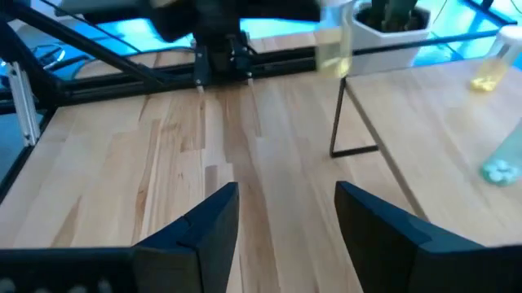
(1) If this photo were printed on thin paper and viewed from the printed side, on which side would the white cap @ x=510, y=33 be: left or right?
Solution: right
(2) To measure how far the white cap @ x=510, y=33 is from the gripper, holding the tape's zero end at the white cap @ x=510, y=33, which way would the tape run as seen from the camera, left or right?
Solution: left
